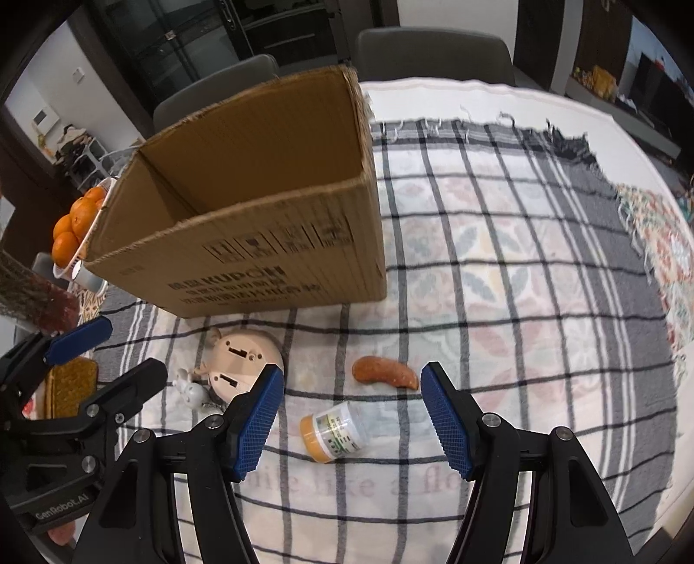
larger camera distance point x=545, y=284 or the label-wrapped pill bottle at pixel x=336, y=432: point x=545, y=284
closest to lens, point x=293, y=129 or point x=553, y=154: point x=293, y=129
point x=454, y=185 camera depth (mm): 276
point x=328, y=190 observed depth (mm): 103
point x=286, y=472 range from camera (mm): 196
point x=521, y=485 distance to camera (mm): 156
Distance (the label-wrapped pill bottle at pixel x=336, y=432, point x=293, y=129) (mm): 256
